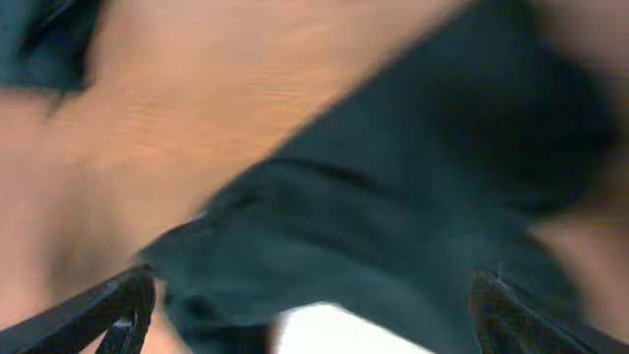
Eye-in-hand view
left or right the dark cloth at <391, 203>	right
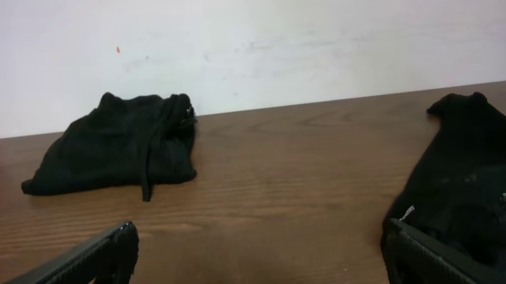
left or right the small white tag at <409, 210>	right
